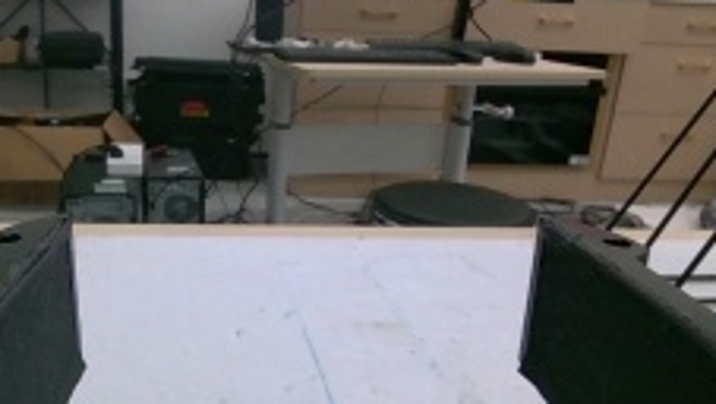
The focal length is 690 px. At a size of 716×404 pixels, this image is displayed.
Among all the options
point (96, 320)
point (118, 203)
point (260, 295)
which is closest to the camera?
point (96, 320)

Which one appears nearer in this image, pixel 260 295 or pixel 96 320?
pixel 96 320

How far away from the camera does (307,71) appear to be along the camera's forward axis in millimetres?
1487

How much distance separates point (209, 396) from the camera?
10.82 inches

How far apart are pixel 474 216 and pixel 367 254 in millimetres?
902

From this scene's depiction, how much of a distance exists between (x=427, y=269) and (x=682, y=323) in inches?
14.08

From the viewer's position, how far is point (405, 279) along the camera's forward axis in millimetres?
418

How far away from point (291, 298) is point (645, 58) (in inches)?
114.64

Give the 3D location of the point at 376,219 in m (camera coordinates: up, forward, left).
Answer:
(-0.034, 1.350, -0.030)

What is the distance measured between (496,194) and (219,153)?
1.64m

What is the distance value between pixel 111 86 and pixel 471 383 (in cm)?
292.6

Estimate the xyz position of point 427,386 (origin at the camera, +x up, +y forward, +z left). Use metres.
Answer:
(-0.080, 0.304, -0.029)

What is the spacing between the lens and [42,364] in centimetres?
8.5

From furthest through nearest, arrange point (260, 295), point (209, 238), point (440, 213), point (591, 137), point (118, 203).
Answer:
point (591, 137) → point (118, 203) → point (440, 213) → point (209, 238) → point (260, 295)

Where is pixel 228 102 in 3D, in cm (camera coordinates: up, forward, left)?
(40.9, 278.8, 53.7)

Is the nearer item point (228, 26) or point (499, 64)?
point (499, 64)

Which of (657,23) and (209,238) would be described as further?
(657,23)

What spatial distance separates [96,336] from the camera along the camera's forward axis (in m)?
0.31

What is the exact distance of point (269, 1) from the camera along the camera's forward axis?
1851 mm

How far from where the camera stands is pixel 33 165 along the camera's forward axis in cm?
233.8

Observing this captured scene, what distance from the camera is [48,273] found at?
89 mm

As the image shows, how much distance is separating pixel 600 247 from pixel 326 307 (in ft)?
0.91

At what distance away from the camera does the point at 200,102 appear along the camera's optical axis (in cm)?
278.9
